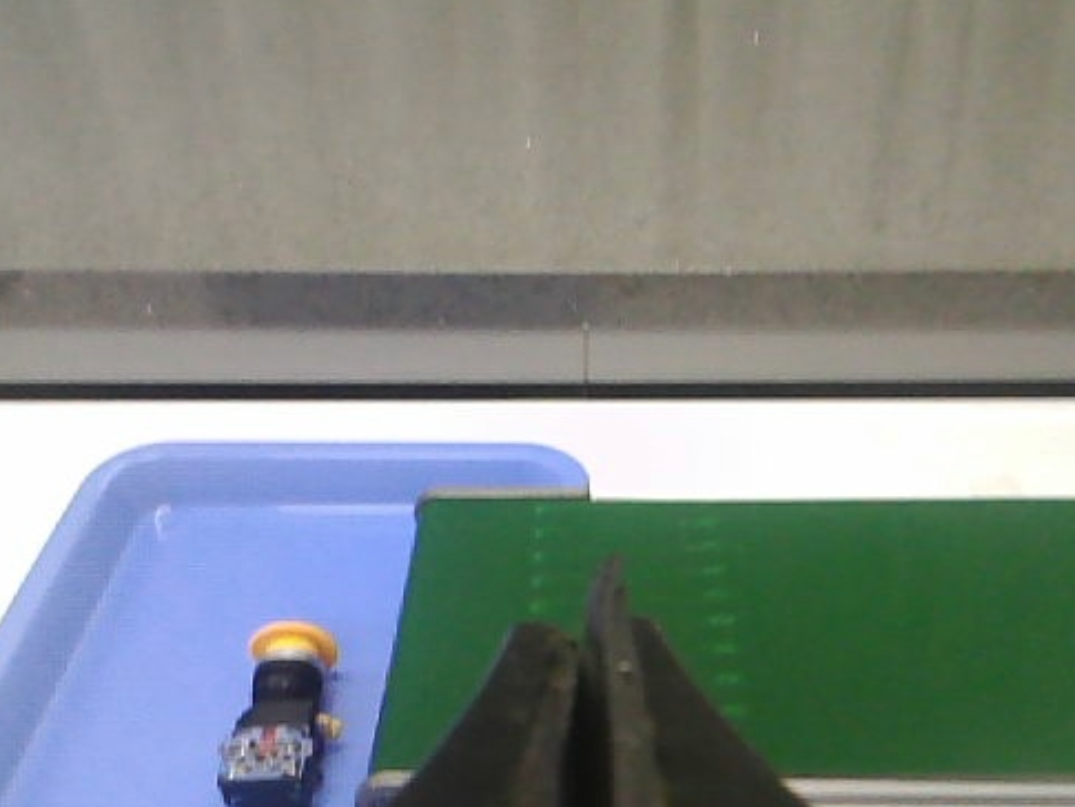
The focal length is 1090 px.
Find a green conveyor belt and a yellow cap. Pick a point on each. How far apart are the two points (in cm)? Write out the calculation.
Green conveyor belt: at (876, 639), depth ≈ 42.8 cm
Yellow cap: at (284, 635), depth ≈ 47.9 cm
Gap across the image ≈ 24.5 cm
Depth gap = 47.9 - 42.8 = 5.1 cm
Total distance = √(gap across the image² + depth gap²) = √(24.5² + 5.1²) = 25.0 cm
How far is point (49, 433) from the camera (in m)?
0.647
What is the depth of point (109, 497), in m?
0.556
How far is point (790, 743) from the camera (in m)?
0.391
